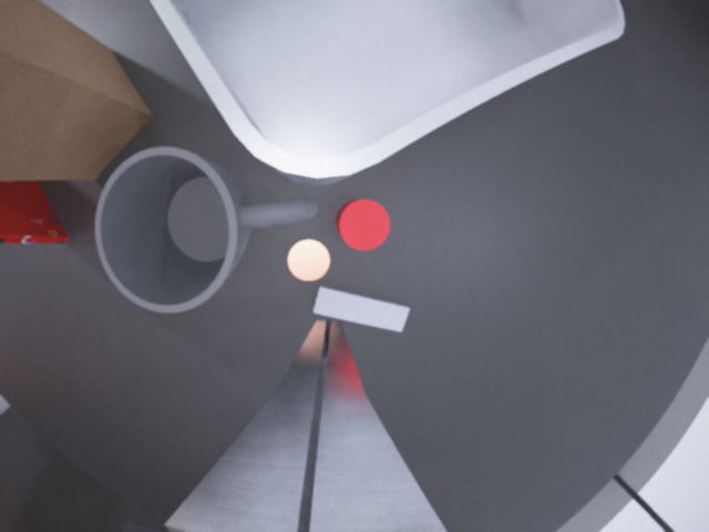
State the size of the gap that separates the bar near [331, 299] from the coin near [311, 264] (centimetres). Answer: 0.5 cm
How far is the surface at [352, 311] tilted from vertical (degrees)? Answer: 90 deg
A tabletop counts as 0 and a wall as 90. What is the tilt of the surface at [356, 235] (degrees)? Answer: 0 deg
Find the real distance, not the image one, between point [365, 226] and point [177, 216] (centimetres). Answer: 11.4 cm
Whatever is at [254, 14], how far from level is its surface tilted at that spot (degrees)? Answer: 0 deg
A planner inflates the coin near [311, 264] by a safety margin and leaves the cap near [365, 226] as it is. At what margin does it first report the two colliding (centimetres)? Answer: 1.2 cm
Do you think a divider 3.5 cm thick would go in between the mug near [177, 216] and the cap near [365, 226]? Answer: no
